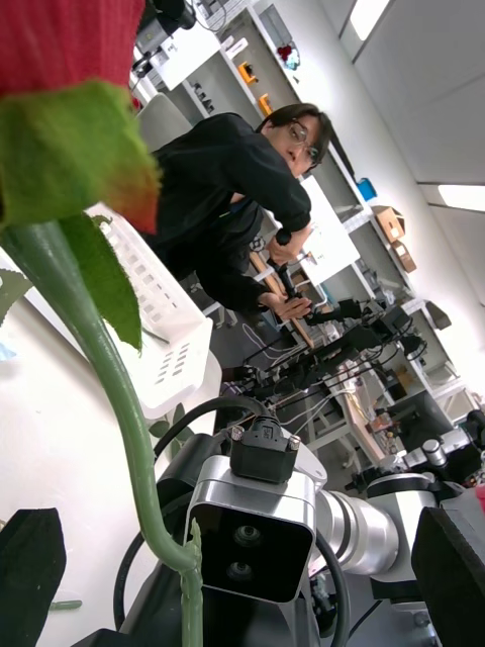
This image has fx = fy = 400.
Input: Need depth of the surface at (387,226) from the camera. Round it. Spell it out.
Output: four hundred ninety-nine centimetres
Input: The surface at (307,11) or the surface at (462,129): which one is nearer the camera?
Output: the surface at (462,129)
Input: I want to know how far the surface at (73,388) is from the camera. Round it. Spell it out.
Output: fifty-six centimetres
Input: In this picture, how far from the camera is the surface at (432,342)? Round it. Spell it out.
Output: five hundred fifty-three centimetres
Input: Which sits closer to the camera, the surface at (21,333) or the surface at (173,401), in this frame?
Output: the surface at (21,333)
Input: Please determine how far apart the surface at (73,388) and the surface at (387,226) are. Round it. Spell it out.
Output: five hundred seven centimetres
